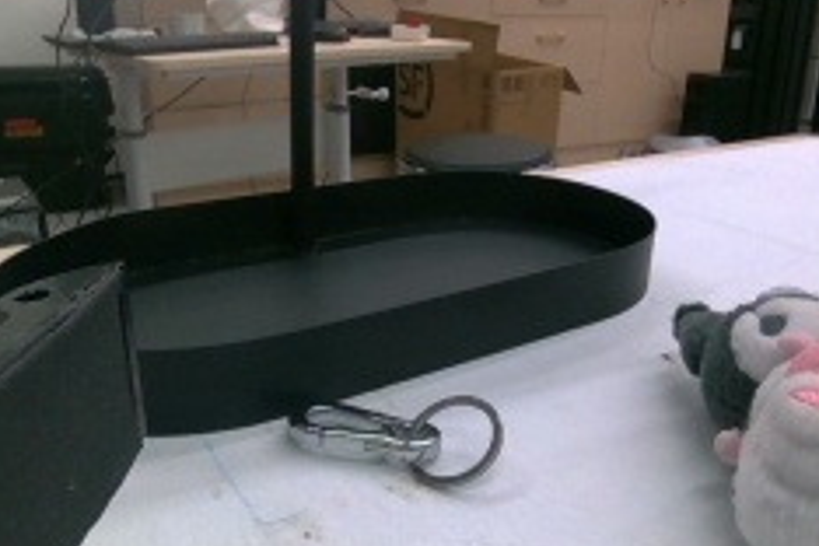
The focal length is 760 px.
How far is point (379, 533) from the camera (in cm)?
19.8
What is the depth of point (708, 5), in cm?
357.5
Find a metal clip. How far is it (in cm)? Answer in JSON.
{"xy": [344, 432], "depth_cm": 22.8}
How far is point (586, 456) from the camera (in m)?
0.23
